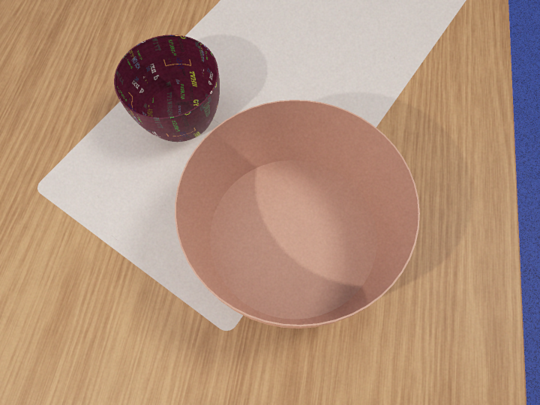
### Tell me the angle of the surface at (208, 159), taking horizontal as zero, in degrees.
around 83°

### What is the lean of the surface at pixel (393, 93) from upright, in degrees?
around 90°

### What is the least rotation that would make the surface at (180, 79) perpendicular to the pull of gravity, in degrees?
around 68°

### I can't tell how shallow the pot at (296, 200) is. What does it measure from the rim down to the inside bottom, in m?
around 0.087 meters

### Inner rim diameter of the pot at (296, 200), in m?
around 0.202 meters

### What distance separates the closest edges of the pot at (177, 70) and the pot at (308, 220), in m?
around 0.044 meters

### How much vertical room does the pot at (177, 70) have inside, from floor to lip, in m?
around 0.065 meters

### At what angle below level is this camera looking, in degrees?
around 67°

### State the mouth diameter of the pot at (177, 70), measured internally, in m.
around 0.105 meters

